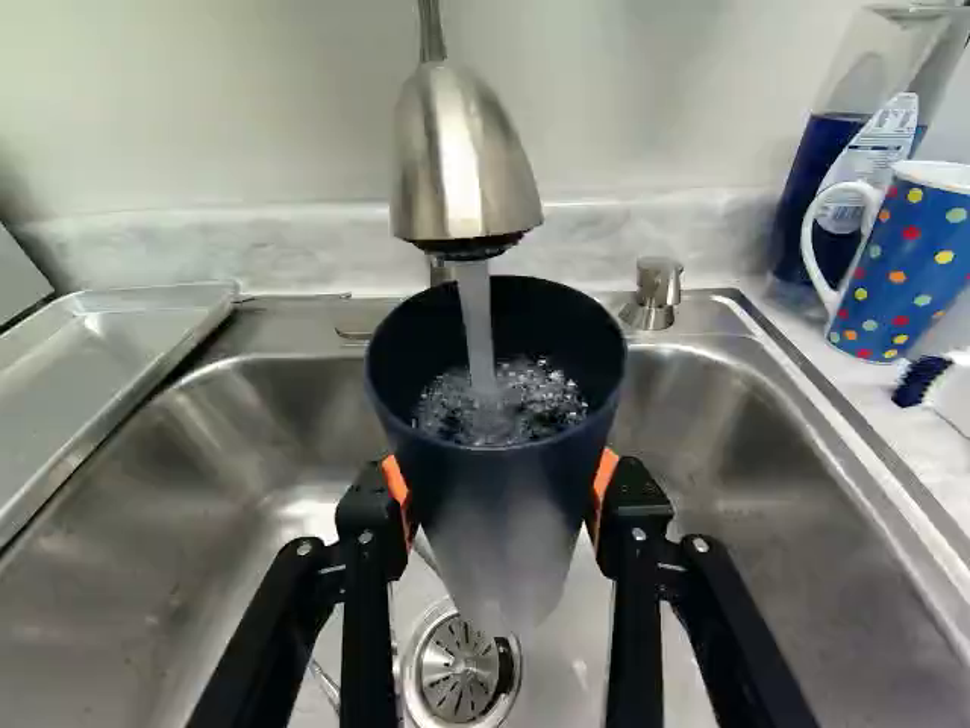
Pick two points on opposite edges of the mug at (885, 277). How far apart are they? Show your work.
Physical size ≈ 13.9 cm
Opposite edges: (885, 193), (885, 363)
Size in pixels = 363 − 193 = 170 px
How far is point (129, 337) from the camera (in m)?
0.384
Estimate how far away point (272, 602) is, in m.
0.102
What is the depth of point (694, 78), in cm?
33.5
